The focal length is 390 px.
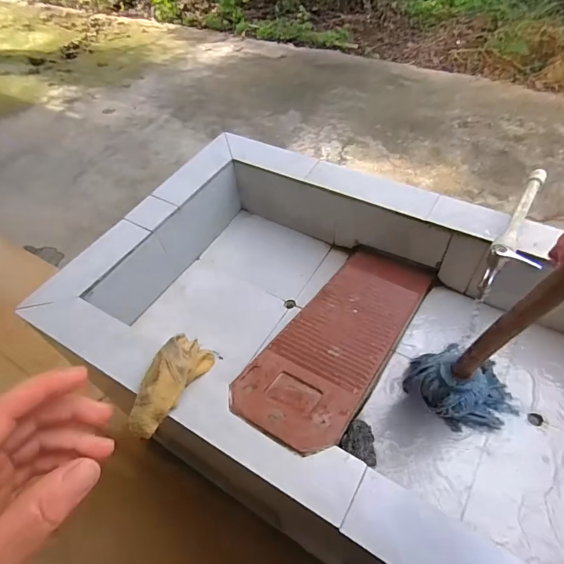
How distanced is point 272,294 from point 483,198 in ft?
5.320

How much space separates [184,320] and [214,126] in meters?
2.099

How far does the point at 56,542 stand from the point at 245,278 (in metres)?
1.007

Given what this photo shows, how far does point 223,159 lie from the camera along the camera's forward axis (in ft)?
3.283

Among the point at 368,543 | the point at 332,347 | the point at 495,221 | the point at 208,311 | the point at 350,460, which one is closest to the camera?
the point at 368,543

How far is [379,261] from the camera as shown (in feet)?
3.115

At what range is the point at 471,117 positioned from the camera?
99.36 inches

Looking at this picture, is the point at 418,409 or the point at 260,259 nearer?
the point at 418,409

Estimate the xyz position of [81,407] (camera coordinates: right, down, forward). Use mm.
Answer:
(-123, 76, 234)

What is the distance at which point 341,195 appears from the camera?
93.0 centimetres

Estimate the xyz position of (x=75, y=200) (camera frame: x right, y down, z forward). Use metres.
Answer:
(-1.113, -0.438, 2.071)

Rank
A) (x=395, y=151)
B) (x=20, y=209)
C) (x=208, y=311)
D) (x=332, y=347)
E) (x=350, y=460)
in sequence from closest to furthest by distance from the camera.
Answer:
(x=350, y=460) → (x=332, y=347) → (x=208, y=311) → (x=20, y=209) → (x=395, y=151)

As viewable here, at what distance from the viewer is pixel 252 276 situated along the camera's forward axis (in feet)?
3.260

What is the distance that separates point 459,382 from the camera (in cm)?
57.9

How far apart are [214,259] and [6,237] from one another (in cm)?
158.0

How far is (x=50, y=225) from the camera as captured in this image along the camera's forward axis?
2.045m

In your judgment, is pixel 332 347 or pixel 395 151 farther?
pixel 395 151

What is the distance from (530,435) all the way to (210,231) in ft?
2.712

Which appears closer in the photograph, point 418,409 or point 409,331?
point 418,409

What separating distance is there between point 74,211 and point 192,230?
4.710 ft

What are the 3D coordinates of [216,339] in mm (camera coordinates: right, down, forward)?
(-151, 131, 884)

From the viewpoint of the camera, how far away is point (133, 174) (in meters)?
2.509

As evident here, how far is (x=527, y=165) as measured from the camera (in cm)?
215.6
